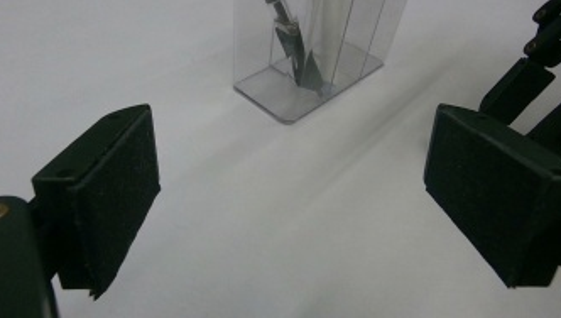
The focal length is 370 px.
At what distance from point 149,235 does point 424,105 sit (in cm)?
21.5

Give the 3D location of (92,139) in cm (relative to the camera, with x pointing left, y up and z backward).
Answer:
(4.2, 0.4, -8.0)

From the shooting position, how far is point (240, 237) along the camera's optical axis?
18.8 cm

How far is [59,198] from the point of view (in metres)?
0.066

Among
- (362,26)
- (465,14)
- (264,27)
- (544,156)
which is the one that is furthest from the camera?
(465,14)

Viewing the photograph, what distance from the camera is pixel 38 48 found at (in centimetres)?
28.3

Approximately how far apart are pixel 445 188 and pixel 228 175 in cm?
13.5

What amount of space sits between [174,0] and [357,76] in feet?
0.684

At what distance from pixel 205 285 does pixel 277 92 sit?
0.127 meters

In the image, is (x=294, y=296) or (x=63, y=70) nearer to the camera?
(x=294, y=296)

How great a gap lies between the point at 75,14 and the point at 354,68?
0.260 meters

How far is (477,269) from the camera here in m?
0.190

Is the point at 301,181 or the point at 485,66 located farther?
the point at 485,66

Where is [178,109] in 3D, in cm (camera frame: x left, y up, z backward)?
(7.1, 3.5, -25.0)

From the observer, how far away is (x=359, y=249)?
19.0 centimetres

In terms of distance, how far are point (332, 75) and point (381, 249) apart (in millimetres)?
120

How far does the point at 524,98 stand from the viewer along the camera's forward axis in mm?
229

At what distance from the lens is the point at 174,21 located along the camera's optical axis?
1.097ft

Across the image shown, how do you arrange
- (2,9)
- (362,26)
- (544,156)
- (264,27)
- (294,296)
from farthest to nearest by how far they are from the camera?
(2,9) → (362,26) → (264,27) → (294,296) → (544,156)

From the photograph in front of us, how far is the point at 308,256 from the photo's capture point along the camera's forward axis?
185mm

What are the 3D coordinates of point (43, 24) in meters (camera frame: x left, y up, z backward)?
(0.209, 0.118, -0.309)

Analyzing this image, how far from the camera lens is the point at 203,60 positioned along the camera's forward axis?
295 millimetres
